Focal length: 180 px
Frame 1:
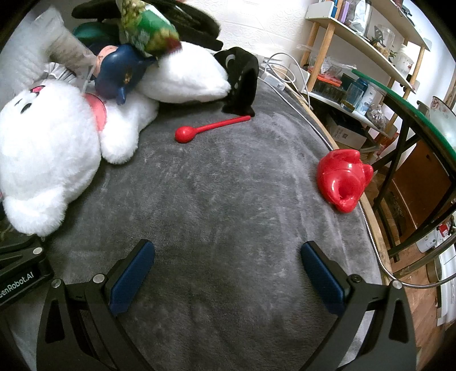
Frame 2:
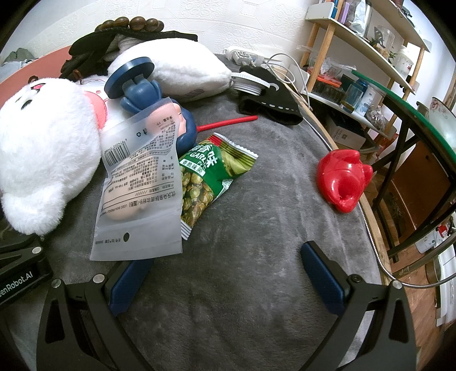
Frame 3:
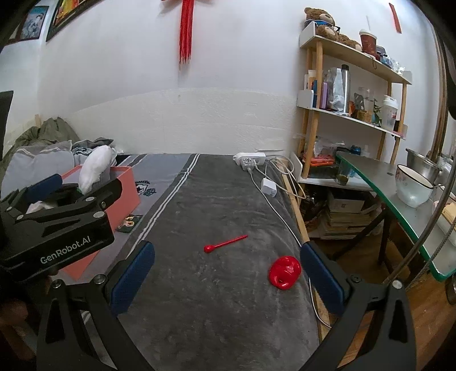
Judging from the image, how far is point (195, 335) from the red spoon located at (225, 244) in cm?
The distance separating point (195, 335) and the red spoon located at (225, 244) is roughly 20.8 cm.

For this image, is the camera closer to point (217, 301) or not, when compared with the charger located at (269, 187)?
yes

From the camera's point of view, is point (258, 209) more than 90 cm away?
no

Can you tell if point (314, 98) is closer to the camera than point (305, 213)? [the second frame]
no

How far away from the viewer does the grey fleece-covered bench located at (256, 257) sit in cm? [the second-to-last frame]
In camera coordinates, the grey fleece-covered bench located at (256, 257) has a depth of 11.4 cm.

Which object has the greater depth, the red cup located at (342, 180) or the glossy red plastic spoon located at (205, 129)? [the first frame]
From the camera's viewpoint, the farther of the red cup located at (342, 180) and the glossy red plastic spoon located at (205, 129) is the glossy red plastic spoon.

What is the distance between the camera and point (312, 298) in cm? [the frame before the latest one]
Point (312, 298) appears at a camera distance of 9.7 cm.

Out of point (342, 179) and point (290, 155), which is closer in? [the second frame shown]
Measured from the camera, the closer of point (342, 179) and point (290, 155) is point (342, 179).

